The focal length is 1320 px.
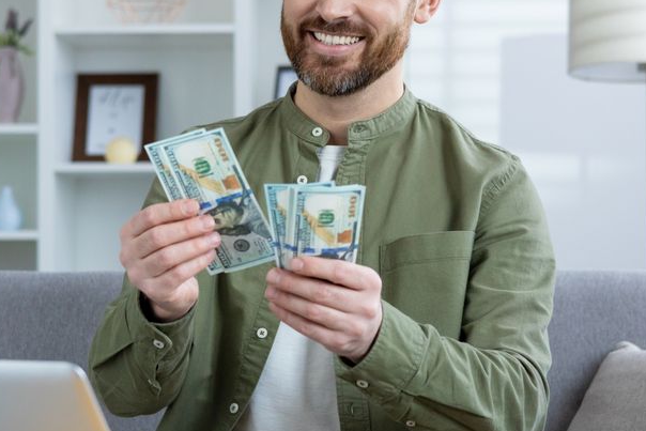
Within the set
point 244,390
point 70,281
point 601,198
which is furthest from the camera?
point 601,198

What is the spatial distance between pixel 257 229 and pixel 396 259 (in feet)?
1.21

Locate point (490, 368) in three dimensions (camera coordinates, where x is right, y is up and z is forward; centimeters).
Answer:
(19, -17, 151)

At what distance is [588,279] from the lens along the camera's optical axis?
2.29 metres

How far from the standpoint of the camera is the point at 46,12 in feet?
13.3

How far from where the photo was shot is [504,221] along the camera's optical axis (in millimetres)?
1727

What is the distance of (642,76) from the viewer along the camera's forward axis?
3.44m

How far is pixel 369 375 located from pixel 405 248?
353 millimetres

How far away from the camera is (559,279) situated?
7.48 ft

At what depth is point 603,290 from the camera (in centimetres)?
228

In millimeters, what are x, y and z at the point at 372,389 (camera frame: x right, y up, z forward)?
(53, -187, 1423)

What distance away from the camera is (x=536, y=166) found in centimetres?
404

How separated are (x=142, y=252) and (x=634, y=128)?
9.40ft

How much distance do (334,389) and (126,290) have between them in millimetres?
296

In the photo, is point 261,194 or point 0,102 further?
point 0,102

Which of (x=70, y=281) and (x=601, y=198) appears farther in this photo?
(x=601, y=198)

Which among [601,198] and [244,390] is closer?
[244,390]

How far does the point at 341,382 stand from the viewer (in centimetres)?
165

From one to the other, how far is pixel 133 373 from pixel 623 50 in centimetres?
184

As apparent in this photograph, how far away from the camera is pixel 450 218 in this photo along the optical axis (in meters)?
1.75

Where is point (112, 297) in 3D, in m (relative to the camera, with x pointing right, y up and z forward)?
(-0.35, -0.14, 2.22)

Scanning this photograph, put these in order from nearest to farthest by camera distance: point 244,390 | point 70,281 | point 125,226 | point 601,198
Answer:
point 125,226, point 244,390, point 70,281, point 601,198

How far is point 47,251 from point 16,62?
2.06 feet
